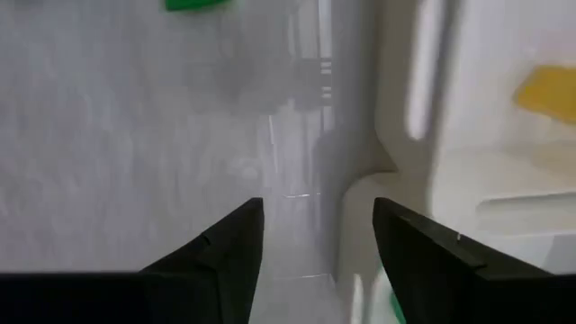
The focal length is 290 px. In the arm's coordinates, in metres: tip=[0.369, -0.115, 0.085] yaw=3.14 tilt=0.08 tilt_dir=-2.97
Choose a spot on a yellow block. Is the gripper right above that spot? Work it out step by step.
Yellow block: pixel (548, 89)
Spot straight below the gripper: (293, 146)
Offset right in the image: about 0.149 m
Offset up in the image: about 0.036 m
Image right, in the arm's axes = (cos(yaw), sin(yaw)) = (cos(3.14), sin(3.14)) = (-1.000, 0.002)
Image up, in the arm's axes = (-sin(yaw), cos(yaw)) = (-0.002, -1.000)
Move = offset right * image right + offset up * image up = 0.149 * (-1.000, 0.002) + 0.036 * (-0.002, -1.000) = (-0.149, -0.036) m
Goal = tip + move = (0.369, -0.115) + (-0.149, -0.036) = (0.220, -0.151) m
Distance to move = sqrt((-0.149)^2 + (-0.036)^2) = 0.153 m
Lined up (within 0.02 m)? 0.153 >= 0.02, so no
